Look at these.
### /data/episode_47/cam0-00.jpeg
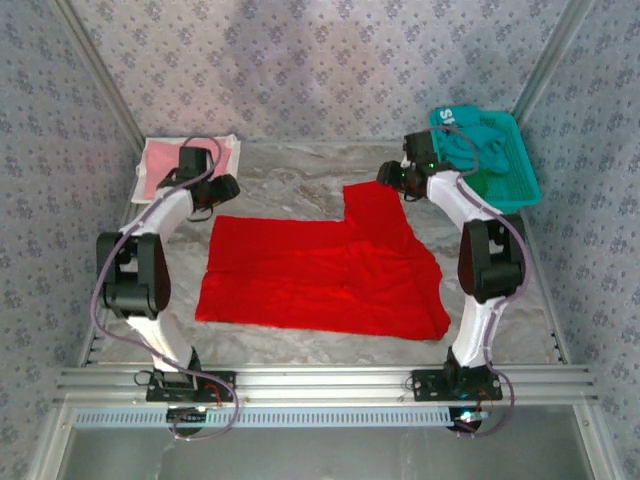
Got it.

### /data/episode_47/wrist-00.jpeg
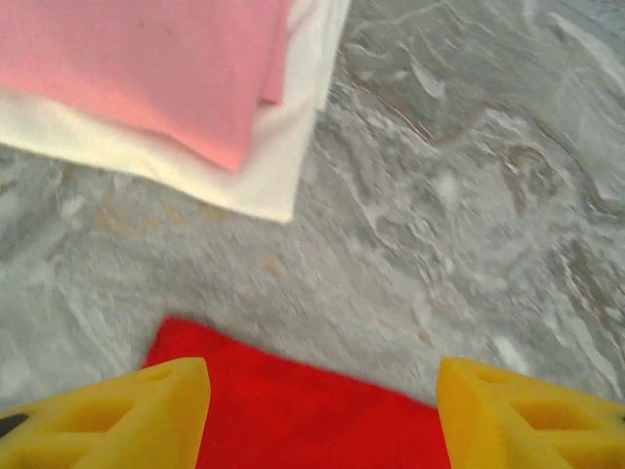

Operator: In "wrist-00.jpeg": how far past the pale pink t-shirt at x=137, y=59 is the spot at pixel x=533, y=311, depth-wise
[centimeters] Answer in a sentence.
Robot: Depth-wise, the spot at pixel x=533, y=311 exceeds the pale pink t-shirt at x=137, y=59 by 9.5 cm.
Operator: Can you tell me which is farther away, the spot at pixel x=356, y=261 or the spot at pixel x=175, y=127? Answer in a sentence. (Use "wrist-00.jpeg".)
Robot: When the spot at pixel x=356, y=261 and the spot at pixel x=175, y=127 are compared by camera distance, the farther is the spot at pixel x=356, y=261.
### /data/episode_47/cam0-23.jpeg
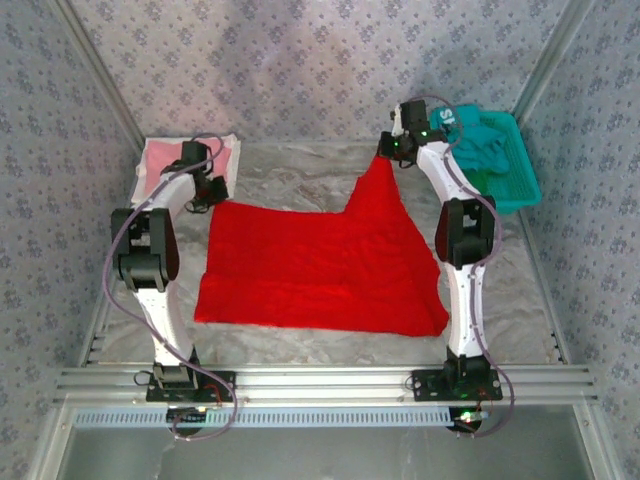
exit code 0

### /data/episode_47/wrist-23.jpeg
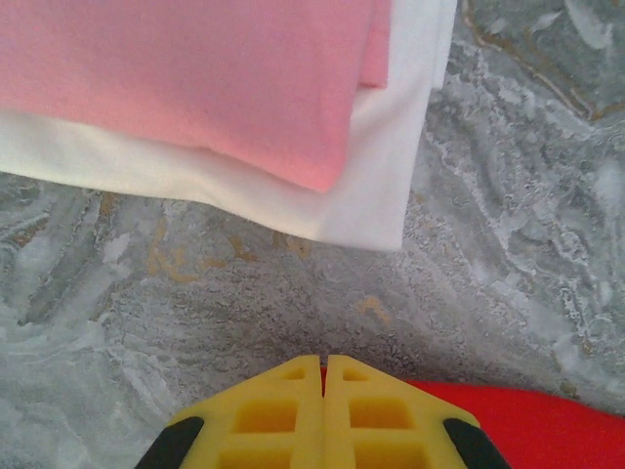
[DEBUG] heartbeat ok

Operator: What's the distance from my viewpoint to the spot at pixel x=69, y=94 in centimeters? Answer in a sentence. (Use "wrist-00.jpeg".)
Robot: Measured from the camera, the spot at pixel x=69, y=94 is 14.4 cm away.
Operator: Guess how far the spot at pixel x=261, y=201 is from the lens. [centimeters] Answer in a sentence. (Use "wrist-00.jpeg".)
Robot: The spot at pixel x=261, y=201 lies at roughly 18.8 cm from the camera.
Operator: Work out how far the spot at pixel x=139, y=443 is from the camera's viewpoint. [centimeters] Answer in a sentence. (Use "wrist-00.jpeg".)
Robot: The image puts the spot at pixel x=139, y=443 at a depth of 6.1 cm.
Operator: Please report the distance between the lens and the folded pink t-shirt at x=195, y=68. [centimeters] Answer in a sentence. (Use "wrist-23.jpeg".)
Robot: Relative to the camera, the folded pink t-shirt at x=195, y=68 sits at a depth of 10.0 cm.
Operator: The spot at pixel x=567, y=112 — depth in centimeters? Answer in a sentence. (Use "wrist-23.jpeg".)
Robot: The image puts the spot at pixel x=567, y=112 at a depth of 16.1 cm.
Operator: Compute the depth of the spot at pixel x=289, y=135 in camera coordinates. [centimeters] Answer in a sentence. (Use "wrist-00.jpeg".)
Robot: The image puts the spot at pixel x=289, y=135 at a depth of 19.2 cm.
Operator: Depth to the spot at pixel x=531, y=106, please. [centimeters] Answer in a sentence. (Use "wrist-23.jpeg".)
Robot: By my estimate, the spot at pixel x=531, y=106 is 15.8 cm from the camera.
